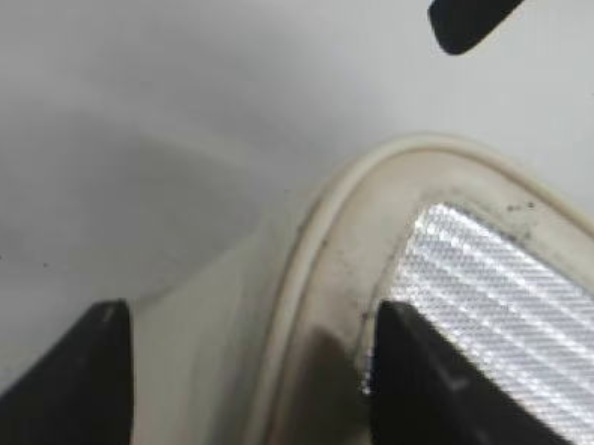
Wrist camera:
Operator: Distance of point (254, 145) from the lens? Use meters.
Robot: The camera is 0.290 m from point (254, 145).
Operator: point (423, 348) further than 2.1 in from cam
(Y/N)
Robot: Y.
